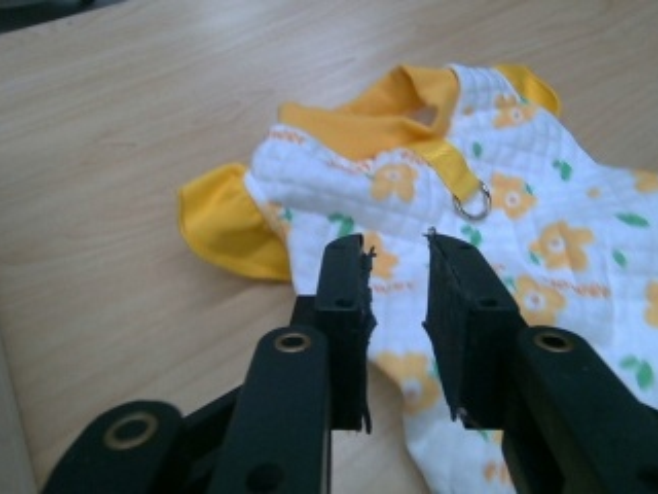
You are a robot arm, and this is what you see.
What's the z-distance of the spot at pixel (99, 147) from the camera? I need it in inches.
The spot at pixel (99, 147) lies at roughly 11.3 inches from the camera.
The spot at pixel (297, 280) is how far from the camera? I need it in inches.
In this image, the depth of the spot at pixel (297, 280) is roughly 7.9 inches.
Which is the more faraway one, the spot at pixel (416, 258) or the spot at pixel (161, 134)?
Seen from the camera, of the spot at pixel (416, 258) and the spot at pixel (161, 134) the further one is the spot at pixel (161, 134).
The spot at pixel (467, 260) is it farther from camera than the spot at pixel (268, 213)?
no
How much distance separates the camera from the spot at pixel (173, 394)? I need it in inches.
The estimated depth of the spot at pixel (173, 394) from the camera is 7.6 inches.
If you measured straight from the spot at pixel (268, 213) to the spot at pixel (416, 258) with a ruler, what would you get? I need it in inches.
The 3D distance between the spot at pixel (268, 213) and the spot at pixel (416, 258) comes to 2.9 inches.
